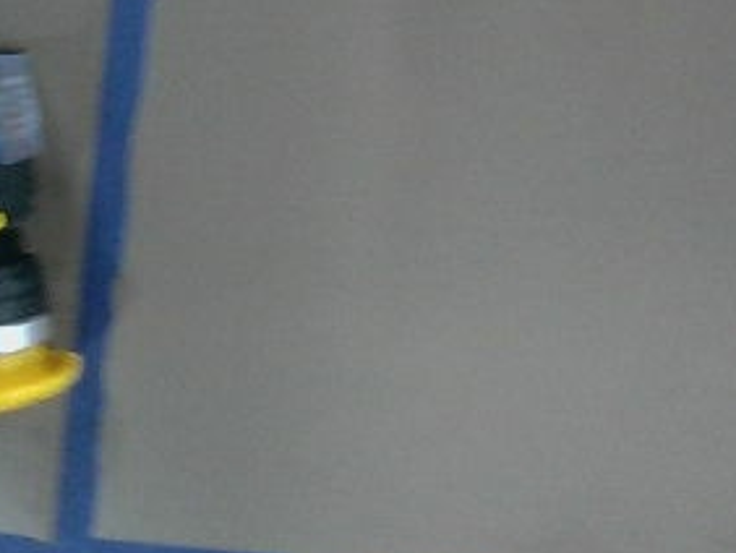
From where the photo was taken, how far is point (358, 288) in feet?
0.955

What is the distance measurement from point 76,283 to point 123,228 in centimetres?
1.8

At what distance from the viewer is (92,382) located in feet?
0.954

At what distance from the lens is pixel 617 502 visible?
0.306m

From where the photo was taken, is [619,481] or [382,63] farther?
[619,481]

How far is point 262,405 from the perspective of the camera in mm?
295

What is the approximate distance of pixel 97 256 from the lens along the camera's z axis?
28.5cm

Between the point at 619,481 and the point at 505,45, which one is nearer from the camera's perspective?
the point at 505,45

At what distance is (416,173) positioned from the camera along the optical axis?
28.7 centimetres

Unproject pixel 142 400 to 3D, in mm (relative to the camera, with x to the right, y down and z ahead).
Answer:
(-55, 30, 293)

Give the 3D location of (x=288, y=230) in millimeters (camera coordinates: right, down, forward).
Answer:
(-19, -11, 287)

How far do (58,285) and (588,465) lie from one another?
0.134 meters

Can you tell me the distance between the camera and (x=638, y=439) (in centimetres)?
30.3

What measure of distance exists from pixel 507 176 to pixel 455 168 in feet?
0.040

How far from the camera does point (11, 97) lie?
0.831 feet

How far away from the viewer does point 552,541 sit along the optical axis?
306 mm

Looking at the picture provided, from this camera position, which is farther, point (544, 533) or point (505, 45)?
point (544, 533)

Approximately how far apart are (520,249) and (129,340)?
3.76 inches

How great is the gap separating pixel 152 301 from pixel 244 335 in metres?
0.023

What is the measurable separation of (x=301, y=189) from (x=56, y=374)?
7.1cm

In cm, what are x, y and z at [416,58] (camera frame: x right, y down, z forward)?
(1.1, -5.1, 28.2)
